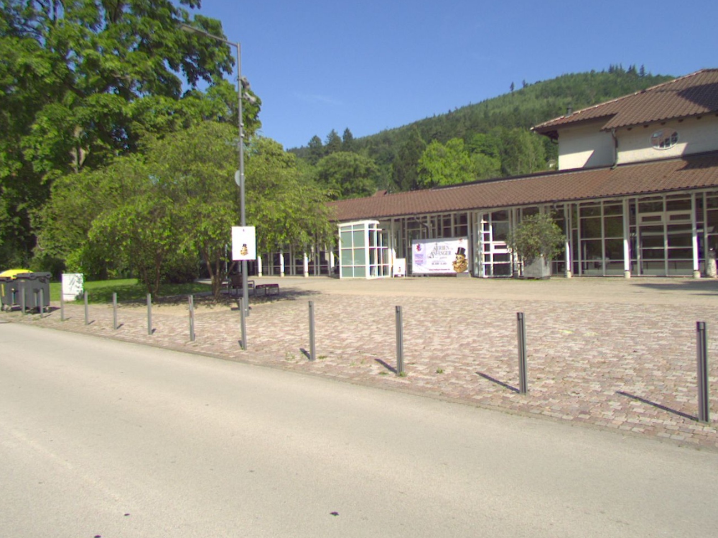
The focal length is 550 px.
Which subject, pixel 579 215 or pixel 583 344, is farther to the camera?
pixel 579 215

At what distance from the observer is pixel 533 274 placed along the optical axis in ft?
76.3

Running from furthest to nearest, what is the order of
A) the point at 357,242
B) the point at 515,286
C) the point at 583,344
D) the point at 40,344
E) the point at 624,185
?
the point at 357,242 → the point at 624,185 → the point at 515,286 → the point at 40,344 → the point at 583,344

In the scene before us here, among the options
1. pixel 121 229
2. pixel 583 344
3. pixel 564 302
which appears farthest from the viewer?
pixel 121 229

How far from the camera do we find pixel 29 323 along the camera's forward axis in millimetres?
16535

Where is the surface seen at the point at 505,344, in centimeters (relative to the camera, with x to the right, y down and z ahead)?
(238, 118, 912)

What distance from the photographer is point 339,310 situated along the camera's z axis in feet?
50.5

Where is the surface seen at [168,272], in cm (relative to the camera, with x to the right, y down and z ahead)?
(-875, 16, 2507)

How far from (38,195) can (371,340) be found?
39331mm

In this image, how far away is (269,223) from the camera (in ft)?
52.9

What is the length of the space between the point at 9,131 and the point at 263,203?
2932cm

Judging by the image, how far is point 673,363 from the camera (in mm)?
7403

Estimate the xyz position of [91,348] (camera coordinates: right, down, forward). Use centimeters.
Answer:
(-532, 153, 1086)

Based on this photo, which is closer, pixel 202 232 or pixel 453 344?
pixel 453 344

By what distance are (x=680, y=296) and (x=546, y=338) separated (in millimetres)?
7306

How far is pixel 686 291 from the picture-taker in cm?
1624

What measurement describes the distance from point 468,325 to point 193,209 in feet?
28.7

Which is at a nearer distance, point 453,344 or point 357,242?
point 453,344

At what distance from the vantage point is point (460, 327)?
1129 cm

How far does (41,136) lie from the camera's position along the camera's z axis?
28.3 meters

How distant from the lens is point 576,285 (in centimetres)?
2061

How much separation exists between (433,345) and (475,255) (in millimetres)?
18475

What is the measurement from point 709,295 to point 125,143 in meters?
24.4
